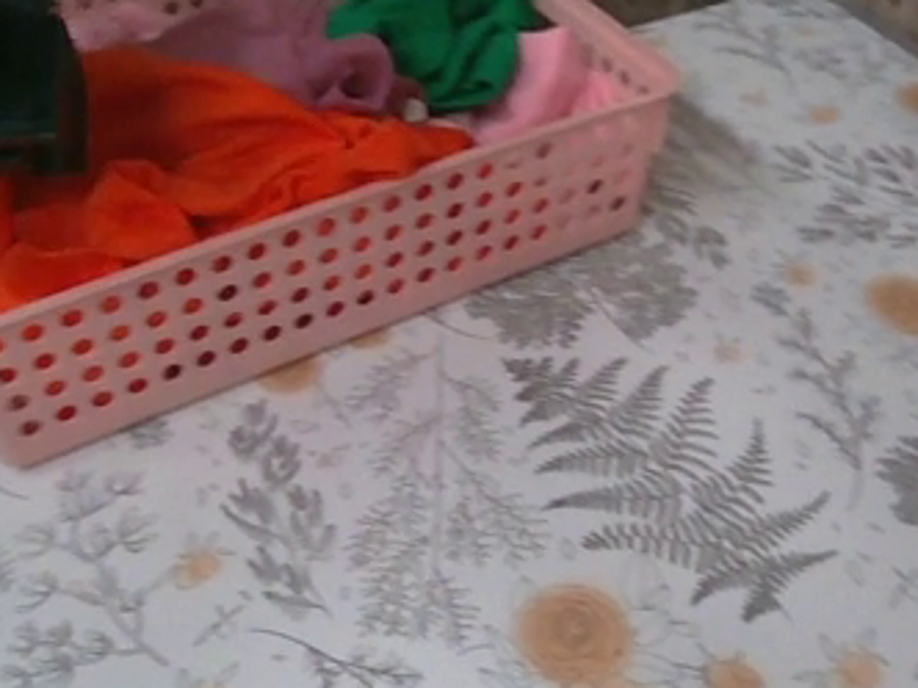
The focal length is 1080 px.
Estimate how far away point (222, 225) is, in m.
0.42
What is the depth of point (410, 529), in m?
0.41
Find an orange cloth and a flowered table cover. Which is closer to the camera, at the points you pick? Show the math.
Orange cloth: at (203, 153), depth: about 42.3 cm
Flowered table cover: at (554, 678), depth: about 37.1 cm
Depths: 37.1 < 42.3
Closer to the camera: flowered table cover
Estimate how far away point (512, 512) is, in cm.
41.9
